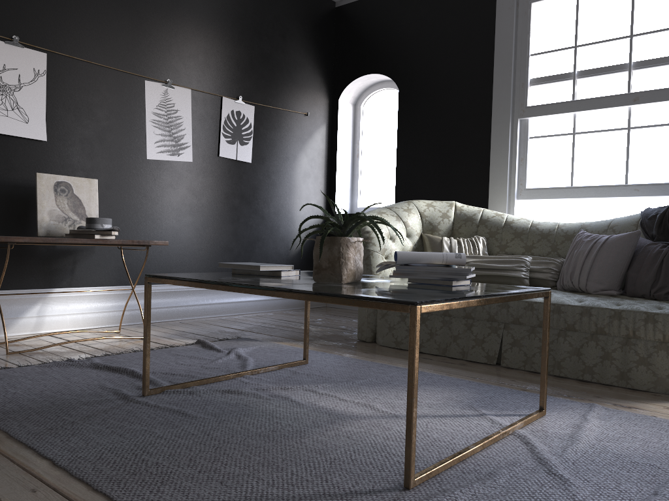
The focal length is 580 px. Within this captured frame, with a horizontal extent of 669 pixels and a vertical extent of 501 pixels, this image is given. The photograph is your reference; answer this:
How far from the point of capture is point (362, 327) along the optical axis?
4350mm

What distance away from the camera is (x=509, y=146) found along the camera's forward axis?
519cm

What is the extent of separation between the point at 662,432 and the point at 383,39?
199 inches

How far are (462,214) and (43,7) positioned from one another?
3.57 meters

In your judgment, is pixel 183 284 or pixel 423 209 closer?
pixel 183 284

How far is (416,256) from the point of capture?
8.06 ft

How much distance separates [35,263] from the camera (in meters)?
4.27

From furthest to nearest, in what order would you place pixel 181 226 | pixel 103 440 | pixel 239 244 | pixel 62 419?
pixel 239 244 > pixel 181 226 > pixel 62 419 > pixel 103 440

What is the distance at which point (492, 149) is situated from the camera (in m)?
5.29

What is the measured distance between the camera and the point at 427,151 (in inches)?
232

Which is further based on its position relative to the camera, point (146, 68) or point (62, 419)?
point (146, 68)

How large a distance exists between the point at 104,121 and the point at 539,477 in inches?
163

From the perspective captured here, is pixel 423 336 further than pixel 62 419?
Yes

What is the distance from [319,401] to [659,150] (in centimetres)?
354

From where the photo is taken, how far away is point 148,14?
488 cm

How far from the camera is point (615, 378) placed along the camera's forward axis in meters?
3.16

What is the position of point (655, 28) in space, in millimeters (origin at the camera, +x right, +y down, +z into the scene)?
(2484, -1811, 4481)

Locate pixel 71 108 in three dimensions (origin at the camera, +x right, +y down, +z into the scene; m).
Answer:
(-2.01, -1.17, 4.42)

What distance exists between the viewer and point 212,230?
5.48m

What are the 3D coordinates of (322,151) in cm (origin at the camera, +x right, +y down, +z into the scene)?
(-14, -127, 662)

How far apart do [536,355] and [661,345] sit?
662 mm

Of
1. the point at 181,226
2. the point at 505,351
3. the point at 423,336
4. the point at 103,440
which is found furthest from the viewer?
the point at 181,226

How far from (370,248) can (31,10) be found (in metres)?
2.99
